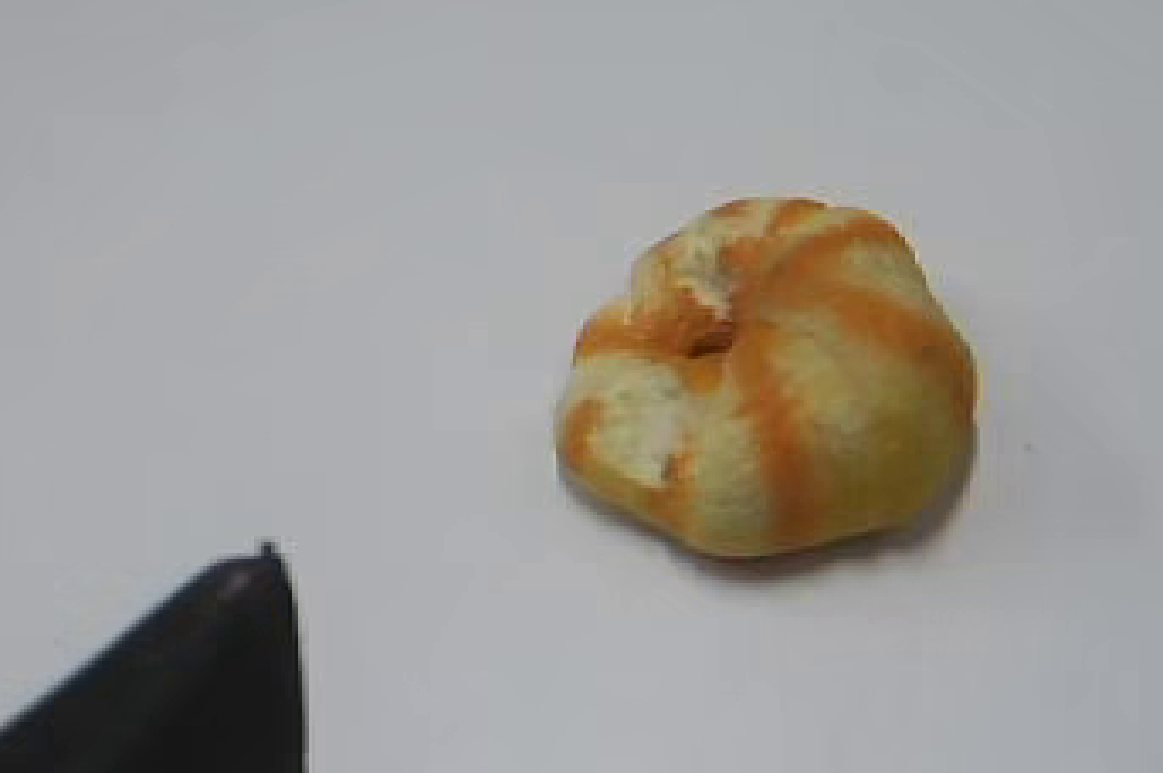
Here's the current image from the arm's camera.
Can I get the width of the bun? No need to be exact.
0.10 m.
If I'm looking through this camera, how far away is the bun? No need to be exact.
0.40 m.
